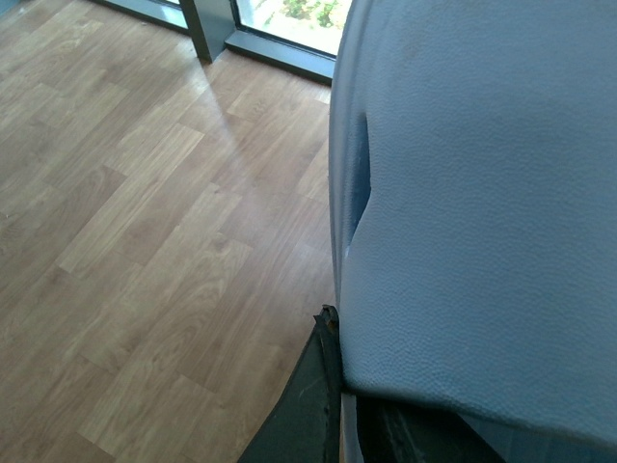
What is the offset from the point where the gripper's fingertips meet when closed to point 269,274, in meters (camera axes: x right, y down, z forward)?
(-0.089, 0.058, 0.700)

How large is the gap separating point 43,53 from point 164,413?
114.9cm

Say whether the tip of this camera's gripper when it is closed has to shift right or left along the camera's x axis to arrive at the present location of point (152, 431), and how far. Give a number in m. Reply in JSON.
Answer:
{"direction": "left", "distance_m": 0.285}

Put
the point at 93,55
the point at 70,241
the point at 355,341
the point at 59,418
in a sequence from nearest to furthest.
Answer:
the point at 355,341 → the point at 59,418 → the point at 70,241 → the point at 93,55

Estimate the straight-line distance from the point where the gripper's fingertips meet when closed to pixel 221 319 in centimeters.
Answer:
70.2

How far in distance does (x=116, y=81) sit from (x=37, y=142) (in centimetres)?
27.3

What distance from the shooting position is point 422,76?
72mm

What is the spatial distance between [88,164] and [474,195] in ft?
3.582

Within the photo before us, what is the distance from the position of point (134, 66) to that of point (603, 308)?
4.312ft

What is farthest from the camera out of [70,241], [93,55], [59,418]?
[93,55]

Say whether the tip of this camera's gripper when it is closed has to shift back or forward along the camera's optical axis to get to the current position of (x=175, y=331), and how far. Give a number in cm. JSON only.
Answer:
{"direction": "forward", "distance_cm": 65.8}

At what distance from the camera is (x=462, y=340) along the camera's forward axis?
6.2 cm

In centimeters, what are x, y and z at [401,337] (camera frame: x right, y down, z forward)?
(1.6, 1.7, 6.6)

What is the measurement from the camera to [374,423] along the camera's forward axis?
6.9cm

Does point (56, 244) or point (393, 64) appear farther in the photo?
point (56, 244)

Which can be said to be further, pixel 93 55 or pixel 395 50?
pixel 93 55

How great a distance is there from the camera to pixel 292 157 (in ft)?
3.095

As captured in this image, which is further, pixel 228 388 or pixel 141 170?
pixel 141 170

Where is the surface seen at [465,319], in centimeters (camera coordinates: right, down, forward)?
(2.6, 1.4, 6.2)

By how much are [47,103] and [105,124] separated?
0.209 meters

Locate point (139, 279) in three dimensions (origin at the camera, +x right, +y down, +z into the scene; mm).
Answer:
(-359, 91, 817)

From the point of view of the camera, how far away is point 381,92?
0.257 ft

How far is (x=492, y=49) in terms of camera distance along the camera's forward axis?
0.218ft

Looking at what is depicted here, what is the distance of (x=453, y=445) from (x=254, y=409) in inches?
27.40

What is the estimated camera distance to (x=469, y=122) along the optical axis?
0.065 metres

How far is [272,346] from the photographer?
0.732 metres

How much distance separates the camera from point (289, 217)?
864 millimetres
